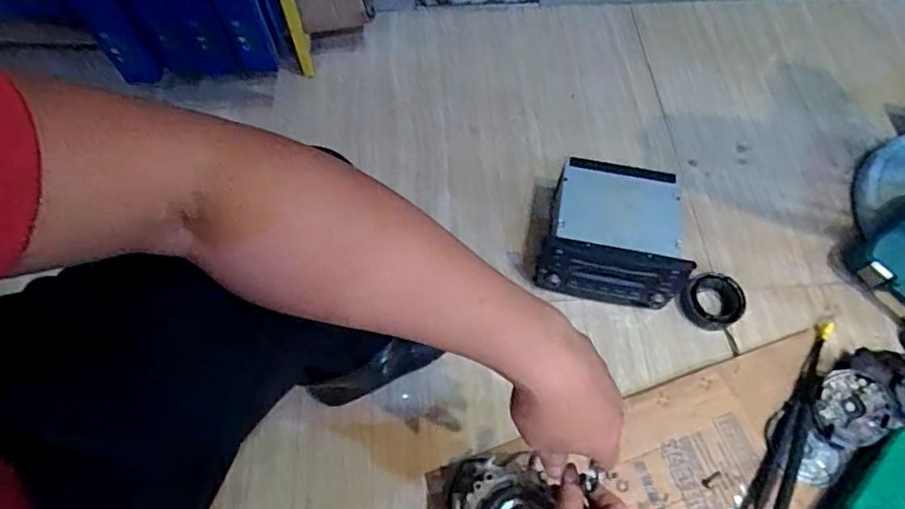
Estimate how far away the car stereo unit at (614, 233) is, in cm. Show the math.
Edges: (544, 238), (696, 265)
True size: about 24.2 cm
Size in the image = sqrt((696 - 544)^2 + (265 - 238)^2) = 154 px
Focal length: about 550 px
Distance = focal length * true size / size in the image = 550 * 24.2 / 154 = 86.4 cm
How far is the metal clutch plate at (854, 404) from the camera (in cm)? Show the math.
Edges: (815, 417), (904, 417)
True size: about 12.4 cm
Size in the image = 904 - 815 = 89 px
Distance = focal length * true size / size in the image = 550 * 12.4 / 89 = 76.6 cm
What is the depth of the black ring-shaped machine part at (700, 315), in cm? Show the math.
Edges: (679, 301), (746, 301)
True size: about 10.5 cm
Size in the image = 746 - 679 = 67 px
Distance = focal length * true size / size in the image = 550 * 10.5 / 67 = 86.2 cm
